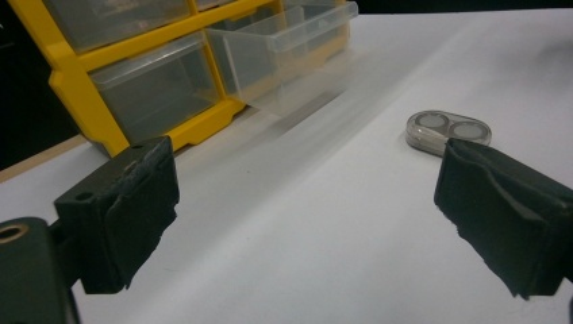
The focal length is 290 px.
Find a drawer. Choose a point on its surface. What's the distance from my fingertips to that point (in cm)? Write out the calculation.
Where the fingertips would meet: pixel (312, 167), depth ≈ 11.2 cm
Drawer: pixel (156, 87), depth ≈ 28.7 cm
Ahead = object depth - fingertip depth = 28.7 - 11.2 = 17.5 cm
Right of the fingertips ≈ -13.8 cm
Down from the fingertips ≈ -7.6 cm
Distance = √(ahead² + right² + down²) = √(17.5² + (-13.8)² + (-7.6)²) = 23.5 cm
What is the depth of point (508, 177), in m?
0.068
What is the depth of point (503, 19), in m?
0.480
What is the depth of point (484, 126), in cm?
23.8
